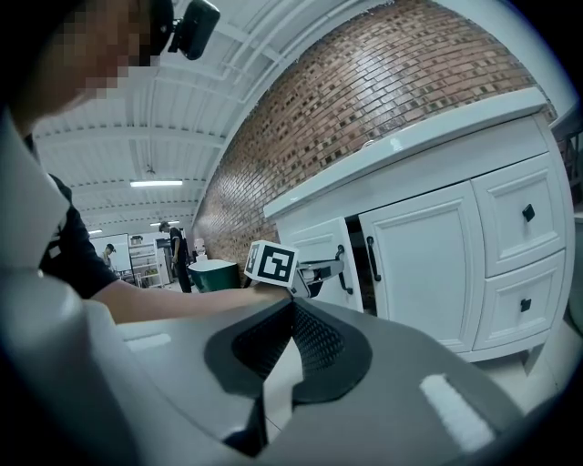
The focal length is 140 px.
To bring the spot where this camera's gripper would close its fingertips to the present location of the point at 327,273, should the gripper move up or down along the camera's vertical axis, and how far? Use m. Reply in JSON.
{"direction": "down", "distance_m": 0.030}

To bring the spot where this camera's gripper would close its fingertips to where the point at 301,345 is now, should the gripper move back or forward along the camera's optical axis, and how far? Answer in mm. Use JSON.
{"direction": "back", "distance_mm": 19}

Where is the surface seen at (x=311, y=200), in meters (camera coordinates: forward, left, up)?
(0.451, -0.064, 0.103)

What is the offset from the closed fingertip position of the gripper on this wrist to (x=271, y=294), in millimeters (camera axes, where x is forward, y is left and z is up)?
(109, 29, -52)

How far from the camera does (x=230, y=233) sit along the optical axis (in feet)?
7.05

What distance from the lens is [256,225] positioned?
156.1 cm

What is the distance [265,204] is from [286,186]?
0.35 metres

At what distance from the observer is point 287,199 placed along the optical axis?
0.47 metres

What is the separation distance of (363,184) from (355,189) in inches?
1.05

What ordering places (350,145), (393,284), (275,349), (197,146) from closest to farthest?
(275,349), (393,284), (350,145), (197,146)

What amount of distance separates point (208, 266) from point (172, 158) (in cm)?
235.5

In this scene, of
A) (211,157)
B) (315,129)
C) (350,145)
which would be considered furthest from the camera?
(211,157)

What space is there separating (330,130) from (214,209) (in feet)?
8.91

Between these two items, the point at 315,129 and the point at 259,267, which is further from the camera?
the point at 315,129

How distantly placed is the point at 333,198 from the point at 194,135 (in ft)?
9.23

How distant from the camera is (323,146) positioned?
33.51 inches

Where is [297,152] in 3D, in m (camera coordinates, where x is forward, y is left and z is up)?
(1.018, -0.037, 0.637)

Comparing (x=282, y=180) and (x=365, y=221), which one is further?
(x=282, y=180)

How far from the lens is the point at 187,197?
374.1 cm

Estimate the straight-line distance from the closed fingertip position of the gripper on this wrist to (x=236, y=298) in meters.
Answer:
0.15

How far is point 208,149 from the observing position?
2275mm

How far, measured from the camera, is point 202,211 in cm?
363.8

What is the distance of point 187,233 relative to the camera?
4307 mm

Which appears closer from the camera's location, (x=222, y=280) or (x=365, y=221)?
(x=365, y=221)

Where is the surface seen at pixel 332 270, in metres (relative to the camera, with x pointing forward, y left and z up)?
(0.267, -0.079, -0.080)

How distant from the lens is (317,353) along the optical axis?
0.07 meters

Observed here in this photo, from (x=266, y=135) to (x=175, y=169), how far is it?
271.4 cm
